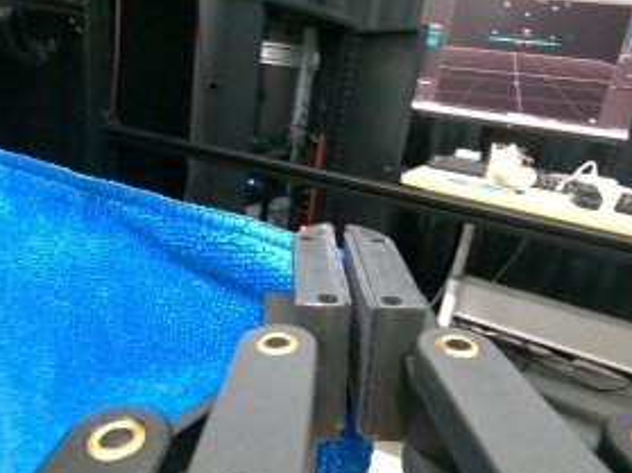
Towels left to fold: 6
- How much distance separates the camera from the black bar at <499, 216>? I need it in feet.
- 3.2 feet
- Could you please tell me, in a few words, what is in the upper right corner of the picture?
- A display screen
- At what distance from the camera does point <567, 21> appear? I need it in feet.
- 4.3 feet
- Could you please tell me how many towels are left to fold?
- There are 6 towels left to fold.
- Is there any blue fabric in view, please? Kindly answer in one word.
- Yes
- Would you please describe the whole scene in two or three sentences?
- A dark grey gripper with two closed fingers reaches into view, next to a bright blue, fluffy cloth on the left. Behind it, a black bar runs across the picture in front of a dark open cabinet. On the right, there is a light-coloured table with assorted items on it and a screen showing a grid above.
